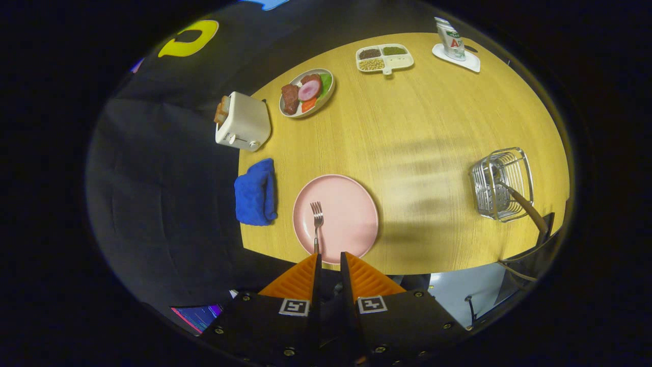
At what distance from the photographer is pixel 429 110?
26.2 centimetres

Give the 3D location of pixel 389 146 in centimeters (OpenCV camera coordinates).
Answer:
(11.7, -10.0, 30.5)

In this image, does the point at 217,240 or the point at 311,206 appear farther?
the point at 217,240

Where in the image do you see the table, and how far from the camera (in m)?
[433, 127], 0.259 m

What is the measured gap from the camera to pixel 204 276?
0.62 metres

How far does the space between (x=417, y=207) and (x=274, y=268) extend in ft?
3.50

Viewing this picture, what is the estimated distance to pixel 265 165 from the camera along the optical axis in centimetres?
45.7

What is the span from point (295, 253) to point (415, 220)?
31.0cm

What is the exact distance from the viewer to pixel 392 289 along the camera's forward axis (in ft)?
0.26

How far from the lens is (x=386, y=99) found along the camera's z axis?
31.2cm

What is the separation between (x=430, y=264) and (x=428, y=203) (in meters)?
0.13

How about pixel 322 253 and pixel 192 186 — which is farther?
pixel 192 186

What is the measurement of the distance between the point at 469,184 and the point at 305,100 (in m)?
0.46

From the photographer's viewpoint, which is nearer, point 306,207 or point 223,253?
point 306,207

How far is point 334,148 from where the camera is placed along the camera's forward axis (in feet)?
1.20

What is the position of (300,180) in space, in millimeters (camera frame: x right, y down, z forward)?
(-73, -27, 411)

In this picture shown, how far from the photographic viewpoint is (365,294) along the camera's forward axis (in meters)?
0.08

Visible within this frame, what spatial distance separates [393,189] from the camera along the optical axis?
11.64 inches
